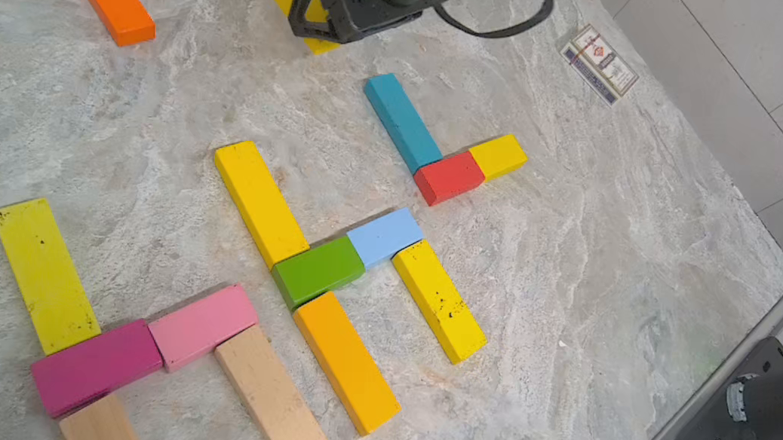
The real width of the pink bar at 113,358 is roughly 0.03 metres.
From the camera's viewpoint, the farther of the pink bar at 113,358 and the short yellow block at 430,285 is the short yellow block.
